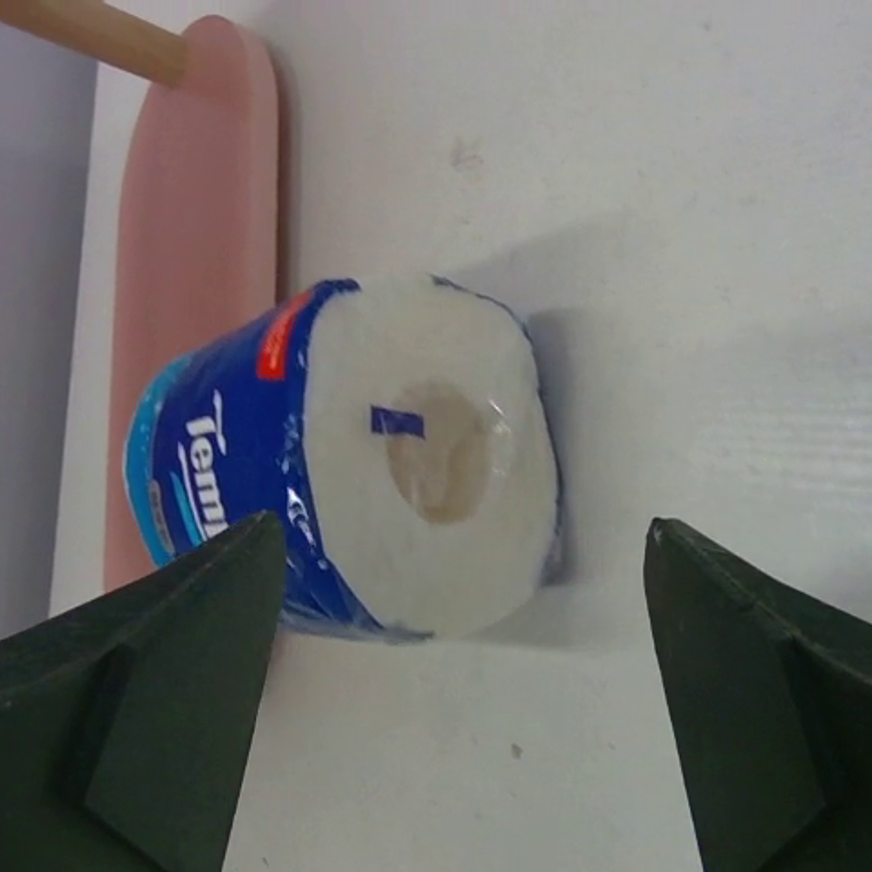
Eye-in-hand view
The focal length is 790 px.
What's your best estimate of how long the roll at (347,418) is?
0.139m
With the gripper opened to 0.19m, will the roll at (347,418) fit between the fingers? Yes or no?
yes
